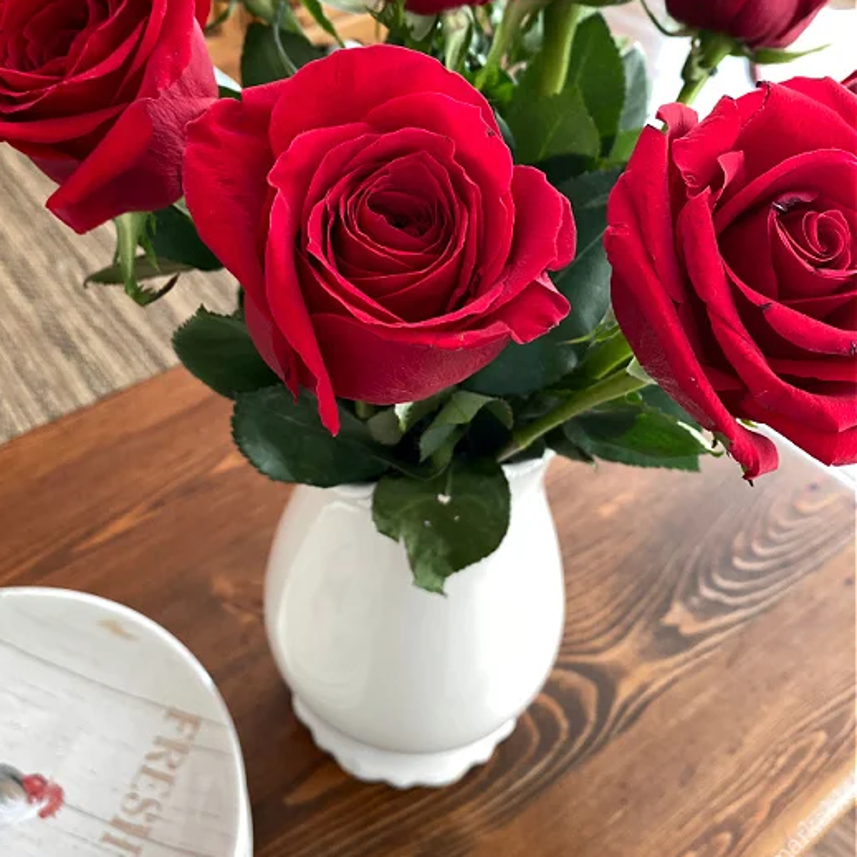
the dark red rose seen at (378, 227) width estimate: 10 cm
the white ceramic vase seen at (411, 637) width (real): 12 cm
